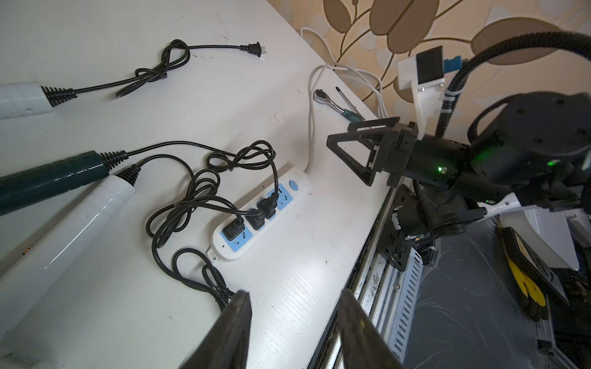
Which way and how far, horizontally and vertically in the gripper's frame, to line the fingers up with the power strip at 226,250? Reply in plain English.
Go 9.0cm left and 10.9cm down.
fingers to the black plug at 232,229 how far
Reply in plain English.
20.2cm away.
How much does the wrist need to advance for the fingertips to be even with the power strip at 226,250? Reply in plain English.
That'd be 14.4cm.
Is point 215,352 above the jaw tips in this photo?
No.
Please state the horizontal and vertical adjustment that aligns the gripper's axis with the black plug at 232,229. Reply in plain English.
It's 8.3cm left and 9.0cm down in the gripper's frame.
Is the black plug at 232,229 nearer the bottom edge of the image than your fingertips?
No.
